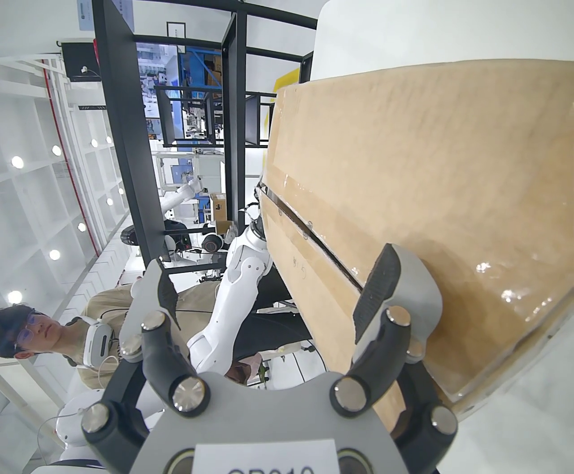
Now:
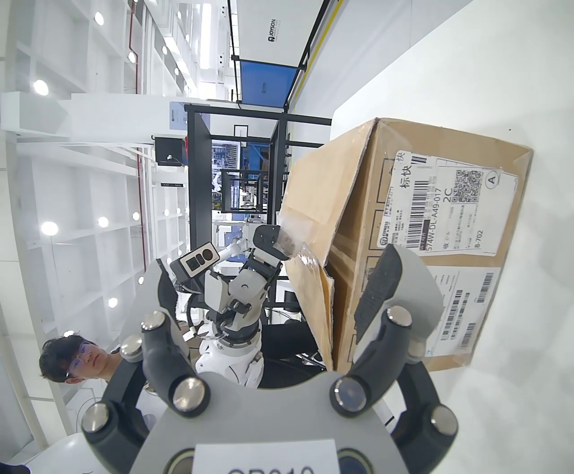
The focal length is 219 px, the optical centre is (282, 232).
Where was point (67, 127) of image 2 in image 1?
out of view
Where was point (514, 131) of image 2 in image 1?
out of view
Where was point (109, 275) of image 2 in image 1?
[42, 224]
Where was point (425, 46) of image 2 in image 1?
out of view
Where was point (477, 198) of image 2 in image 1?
out of view
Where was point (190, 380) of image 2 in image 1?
on the gripper
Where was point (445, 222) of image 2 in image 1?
out of view
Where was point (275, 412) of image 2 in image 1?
on the gripper
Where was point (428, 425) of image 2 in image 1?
on the gripper
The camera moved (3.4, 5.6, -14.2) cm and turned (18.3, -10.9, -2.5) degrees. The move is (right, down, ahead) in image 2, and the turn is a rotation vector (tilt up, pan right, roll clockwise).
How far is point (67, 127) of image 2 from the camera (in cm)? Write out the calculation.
Same point in image 1: out of view, so can't triangulate
Estimated depth ≈ 296.0 cm
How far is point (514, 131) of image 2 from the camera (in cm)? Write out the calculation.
Same point in image 1: out of view, so can't triangulate
Estimated depth ≈ 18.8 cm
